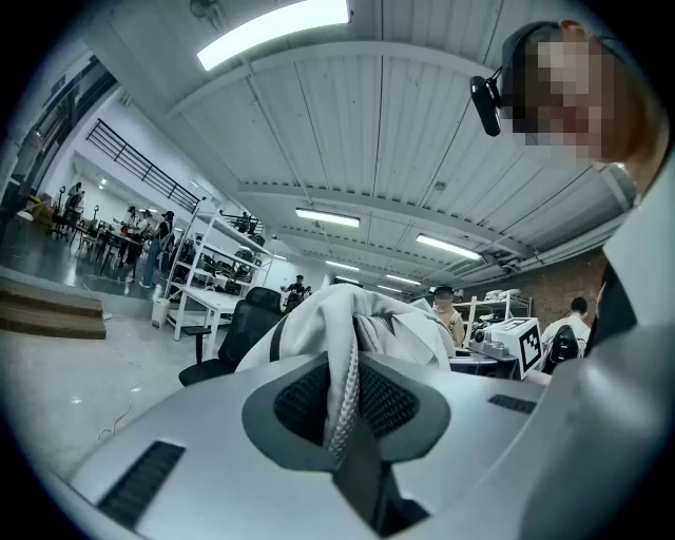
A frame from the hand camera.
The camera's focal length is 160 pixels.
- deeper of pixel (420, 179) and pixel (378, 271): Pixel (378, 271)
- pixel (394, 218) camera distance: 9 ft
- pixel (461, 220) z distance from camera: 7 ft
